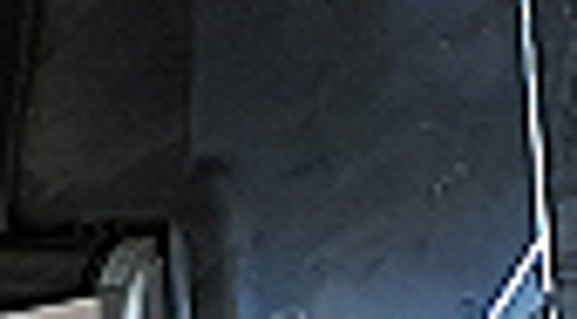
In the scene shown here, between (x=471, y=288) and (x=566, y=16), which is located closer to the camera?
(x=471, y=288)

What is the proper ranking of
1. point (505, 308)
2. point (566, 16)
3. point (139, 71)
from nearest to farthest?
point (505, 308), point (139, 71), point (566, 16)

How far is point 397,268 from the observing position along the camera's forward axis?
39.3 centimetres

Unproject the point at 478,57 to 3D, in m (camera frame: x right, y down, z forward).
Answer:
(0.121, -0.065, 0.404)

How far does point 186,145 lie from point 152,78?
0.07 m

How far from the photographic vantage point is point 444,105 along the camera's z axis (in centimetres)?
40.4

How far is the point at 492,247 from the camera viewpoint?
0.38 metres

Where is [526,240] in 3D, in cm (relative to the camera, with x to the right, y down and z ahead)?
(14.5, 5.1, 38.1)

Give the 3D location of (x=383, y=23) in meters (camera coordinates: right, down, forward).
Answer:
(0.063, -0.092, 0.421)

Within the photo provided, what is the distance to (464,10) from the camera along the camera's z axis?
0.41m

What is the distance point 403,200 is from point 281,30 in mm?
150

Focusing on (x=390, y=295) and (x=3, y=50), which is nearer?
(x=390, y=295)

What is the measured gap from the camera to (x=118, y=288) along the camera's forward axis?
1.116 feet

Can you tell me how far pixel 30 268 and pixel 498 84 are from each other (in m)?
0.32

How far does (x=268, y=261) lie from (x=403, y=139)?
4.84 inches

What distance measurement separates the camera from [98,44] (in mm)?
514

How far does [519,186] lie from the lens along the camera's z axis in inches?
15.25

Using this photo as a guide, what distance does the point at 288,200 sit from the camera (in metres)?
0.41

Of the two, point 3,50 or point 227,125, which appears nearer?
point 227,125

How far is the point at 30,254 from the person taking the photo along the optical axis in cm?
37.7

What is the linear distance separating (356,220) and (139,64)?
231 mm

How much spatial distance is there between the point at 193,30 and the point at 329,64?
4.33 inches

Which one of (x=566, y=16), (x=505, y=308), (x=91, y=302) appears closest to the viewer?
(x=91, y=302)
